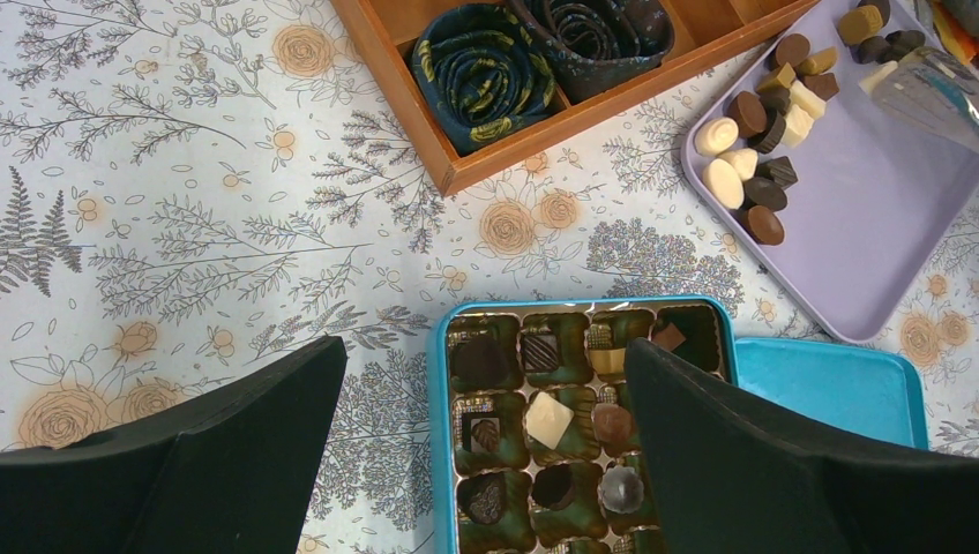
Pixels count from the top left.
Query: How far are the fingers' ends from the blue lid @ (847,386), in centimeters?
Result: Around 36.9 centimeters, I'd say.
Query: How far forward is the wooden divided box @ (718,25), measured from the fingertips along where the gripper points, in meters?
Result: Estimated 0.314 meters.
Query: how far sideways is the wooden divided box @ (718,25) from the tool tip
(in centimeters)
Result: It comes to 17.7 centimeters to the right.
